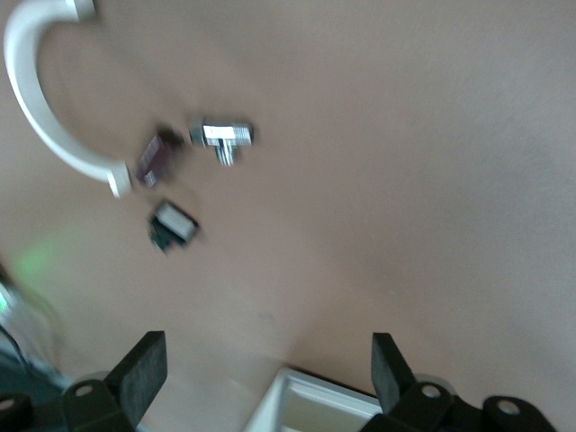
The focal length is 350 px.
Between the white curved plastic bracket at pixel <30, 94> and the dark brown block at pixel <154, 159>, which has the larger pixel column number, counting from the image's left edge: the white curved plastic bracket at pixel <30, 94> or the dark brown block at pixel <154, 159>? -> the dark brown block
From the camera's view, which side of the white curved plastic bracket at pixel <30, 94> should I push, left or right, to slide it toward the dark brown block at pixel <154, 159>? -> left
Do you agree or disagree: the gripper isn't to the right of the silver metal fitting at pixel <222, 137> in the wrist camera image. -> disagree
